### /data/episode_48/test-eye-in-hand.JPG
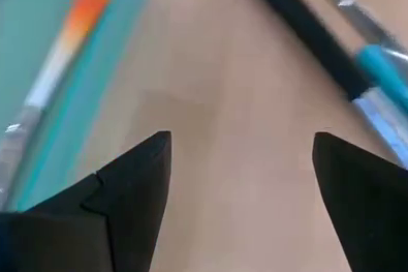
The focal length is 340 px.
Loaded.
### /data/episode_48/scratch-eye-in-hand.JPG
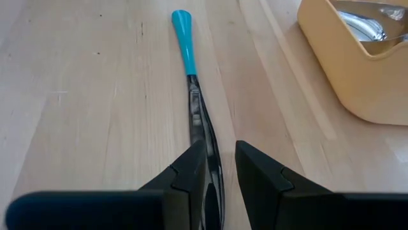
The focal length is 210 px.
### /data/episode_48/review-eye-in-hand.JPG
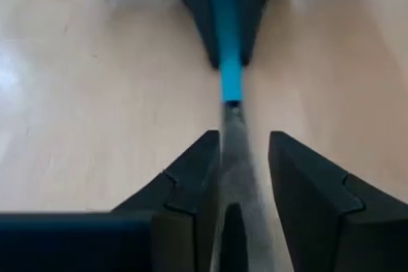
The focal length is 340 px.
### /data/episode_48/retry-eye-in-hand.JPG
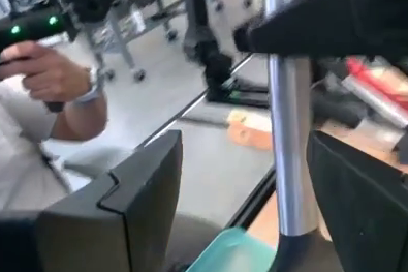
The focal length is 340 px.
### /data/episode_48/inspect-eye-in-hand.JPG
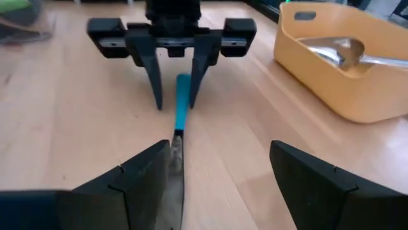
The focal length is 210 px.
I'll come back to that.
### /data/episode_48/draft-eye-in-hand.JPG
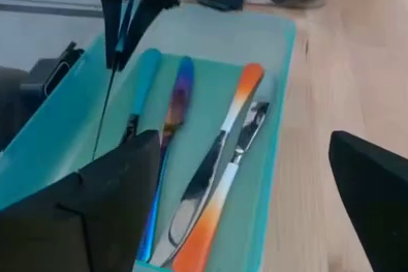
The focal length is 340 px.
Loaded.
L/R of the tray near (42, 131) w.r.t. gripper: left
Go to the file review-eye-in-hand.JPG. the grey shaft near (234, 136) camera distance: 14 centimetres
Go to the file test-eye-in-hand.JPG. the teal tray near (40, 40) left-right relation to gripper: left
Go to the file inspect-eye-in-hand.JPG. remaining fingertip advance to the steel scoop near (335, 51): 21 centimetres
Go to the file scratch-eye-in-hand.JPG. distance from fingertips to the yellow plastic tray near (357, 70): 15 centimetres
